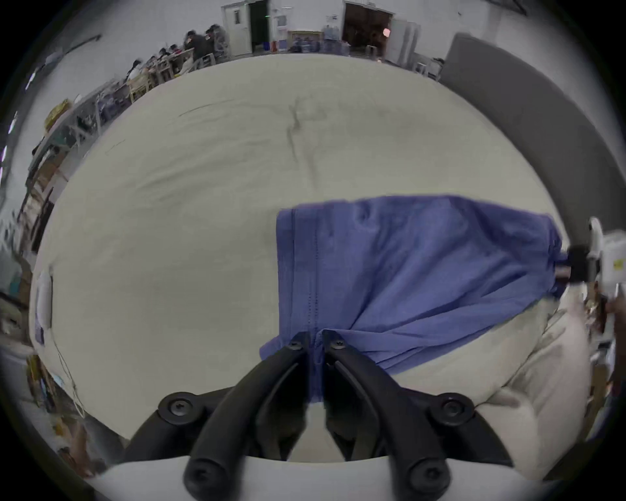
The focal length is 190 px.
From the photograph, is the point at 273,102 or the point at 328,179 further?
the point at 273,102

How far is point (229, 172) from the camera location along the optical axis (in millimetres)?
193

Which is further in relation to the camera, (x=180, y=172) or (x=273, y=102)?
(x=273, y=102)

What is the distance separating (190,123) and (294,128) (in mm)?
221

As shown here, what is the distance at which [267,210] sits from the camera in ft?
0.578

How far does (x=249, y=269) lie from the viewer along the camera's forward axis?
6.28 inches

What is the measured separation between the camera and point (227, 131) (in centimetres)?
23.0

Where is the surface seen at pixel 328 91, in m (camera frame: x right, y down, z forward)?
(0.036, -0.366, 0.320)

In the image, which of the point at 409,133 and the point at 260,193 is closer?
the point at 260,193

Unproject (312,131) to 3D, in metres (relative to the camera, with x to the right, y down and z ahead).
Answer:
(-0.001, -0.174, 0.235)

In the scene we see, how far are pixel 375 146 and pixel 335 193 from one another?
0.392ft

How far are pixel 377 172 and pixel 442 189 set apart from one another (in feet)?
0.341

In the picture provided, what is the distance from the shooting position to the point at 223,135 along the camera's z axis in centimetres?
22.7

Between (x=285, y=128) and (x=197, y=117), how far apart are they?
0.687 feet

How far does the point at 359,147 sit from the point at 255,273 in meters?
0.209

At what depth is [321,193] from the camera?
18.7cm

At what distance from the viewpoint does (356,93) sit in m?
0.328

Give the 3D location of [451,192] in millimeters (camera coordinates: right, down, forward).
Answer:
(200, -85, 211)

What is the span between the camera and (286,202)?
0.180 metres

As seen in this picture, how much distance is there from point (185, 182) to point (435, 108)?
64.3 centimetres

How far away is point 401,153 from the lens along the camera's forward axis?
0.757 feet
